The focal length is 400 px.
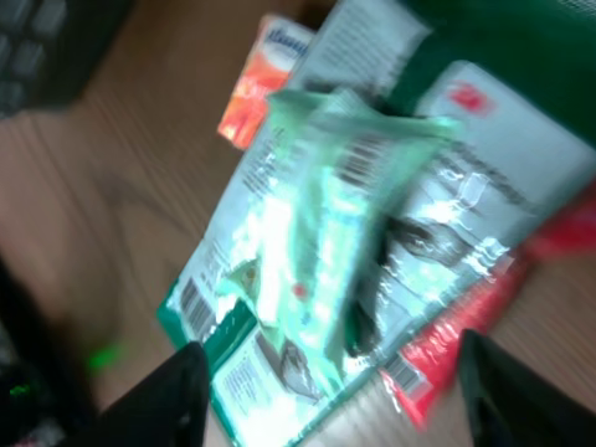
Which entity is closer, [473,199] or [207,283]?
[473,199]

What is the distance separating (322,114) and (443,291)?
9.0 cm

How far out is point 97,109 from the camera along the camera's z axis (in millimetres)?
342

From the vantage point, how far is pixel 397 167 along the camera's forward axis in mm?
149

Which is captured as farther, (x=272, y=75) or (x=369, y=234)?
(x=272, y=75)

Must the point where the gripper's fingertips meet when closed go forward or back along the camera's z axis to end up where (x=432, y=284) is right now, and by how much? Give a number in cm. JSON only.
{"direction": "forward", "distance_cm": 7.3}

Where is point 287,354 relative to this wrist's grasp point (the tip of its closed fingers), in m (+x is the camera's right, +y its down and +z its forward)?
(-0.011, 0.037, 0.127)

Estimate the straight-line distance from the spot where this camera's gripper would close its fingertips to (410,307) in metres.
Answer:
0.092

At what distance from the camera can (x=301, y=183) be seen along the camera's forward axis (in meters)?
0.156

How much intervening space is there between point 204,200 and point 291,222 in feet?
0.480

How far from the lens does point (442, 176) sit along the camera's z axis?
0.507 ft

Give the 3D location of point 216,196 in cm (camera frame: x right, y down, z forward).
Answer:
(-5.5, -1.8, 28.3)

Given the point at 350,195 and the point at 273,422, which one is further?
the point at 273,422

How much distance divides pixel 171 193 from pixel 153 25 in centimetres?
12.5

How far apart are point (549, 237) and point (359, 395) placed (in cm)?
14.5

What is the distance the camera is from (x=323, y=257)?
15.7 cm

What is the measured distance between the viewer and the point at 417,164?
0.151m

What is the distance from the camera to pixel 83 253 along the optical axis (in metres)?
0.363

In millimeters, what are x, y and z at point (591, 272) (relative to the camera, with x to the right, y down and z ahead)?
(134, 22, 174)

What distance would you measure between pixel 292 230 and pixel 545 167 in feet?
0.309

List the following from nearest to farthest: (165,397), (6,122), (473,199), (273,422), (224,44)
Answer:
(165,397), (473,199), (273,422), (224,44), (6,122)

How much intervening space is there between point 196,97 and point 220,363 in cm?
18.1

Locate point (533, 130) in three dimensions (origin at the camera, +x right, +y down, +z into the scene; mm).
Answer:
(83, -33, 136)

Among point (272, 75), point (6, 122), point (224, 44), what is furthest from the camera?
point (6, 122)

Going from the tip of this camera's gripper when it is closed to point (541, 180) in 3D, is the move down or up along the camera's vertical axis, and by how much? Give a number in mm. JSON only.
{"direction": "up", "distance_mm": 49}

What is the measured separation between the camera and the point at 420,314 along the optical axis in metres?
0.175

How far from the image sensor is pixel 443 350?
0.582 feet
